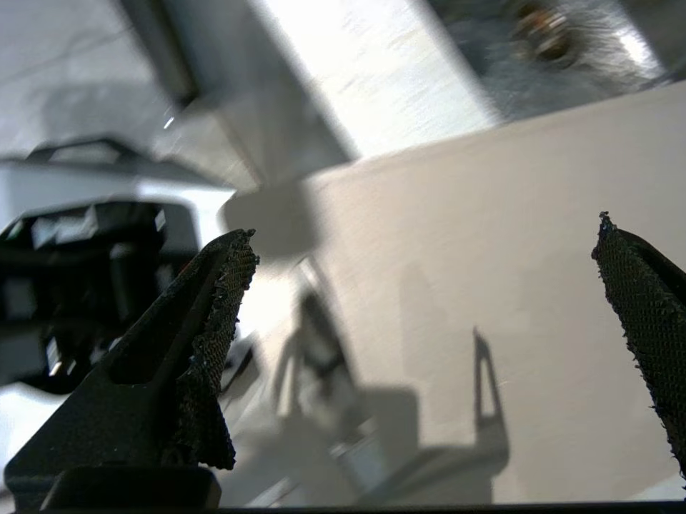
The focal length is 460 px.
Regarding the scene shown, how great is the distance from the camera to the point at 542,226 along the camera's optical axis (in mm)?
284

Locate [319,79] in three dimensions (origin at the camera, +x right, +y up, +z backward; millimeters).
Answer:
(-15, 112, -294)

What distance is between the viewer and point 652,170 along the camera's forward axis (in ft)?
0.972

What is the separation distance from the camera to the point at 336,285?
26.4cm

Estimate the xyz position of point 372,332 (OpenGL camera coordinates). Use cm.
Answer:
(1.7, -4.3, -26.2)

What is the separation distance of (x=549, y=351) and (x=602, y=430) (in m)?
0.057

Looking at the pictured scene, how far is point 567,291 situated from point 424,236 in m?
0.097

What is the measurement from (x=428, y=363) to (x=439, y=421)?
0.108ft

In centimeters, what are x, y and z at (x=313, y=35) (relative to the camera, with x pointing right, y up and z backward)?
(-1.9, 14.2, -29.9)

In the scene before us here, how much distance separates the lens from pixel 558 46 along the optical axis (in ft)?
1.802

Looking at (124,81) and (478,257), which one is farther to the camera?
(124,81)

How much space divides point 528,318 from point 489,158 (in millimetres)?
103

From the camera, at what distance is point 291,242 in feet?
0.875

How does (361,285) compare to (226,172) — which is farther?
(226,172)

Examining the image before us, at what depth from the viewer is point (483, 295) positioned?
0.899 feet

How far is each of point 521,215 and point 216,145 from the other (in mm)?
899

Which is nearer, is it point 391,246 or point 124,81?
point 391,246

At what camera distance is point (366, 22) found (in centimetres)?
30.3

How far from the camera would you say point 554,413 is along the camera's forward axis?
26.7 centimetres

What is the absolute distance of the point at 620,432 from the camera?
269 mm

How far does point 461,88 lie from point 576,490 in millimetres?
259
